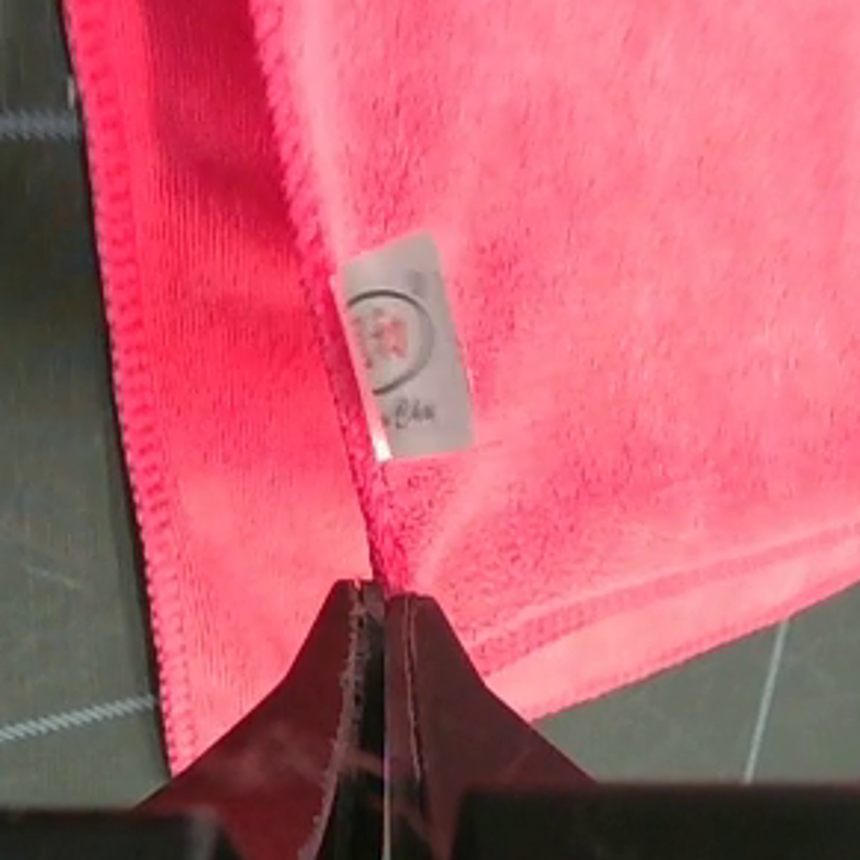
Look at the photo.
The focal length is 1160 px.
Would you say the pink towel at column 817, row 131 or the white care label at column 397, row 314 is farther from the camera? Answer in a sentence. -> As for the pink towel at column 817, row 131 and the white care label at column 397, row 314, the farther away is the pink towel.
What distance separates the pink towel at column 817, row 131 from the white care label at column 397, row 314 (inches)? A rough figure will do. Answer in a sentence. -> From the pink towel at column 817, row 131 to the white care label at column 397, row 314 it is 4 inches.
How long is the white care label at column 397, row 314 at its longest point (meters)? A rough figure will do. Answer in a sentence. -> The maximum extent of the white care label at column 397, row 314 is roughly 0.04 meters.
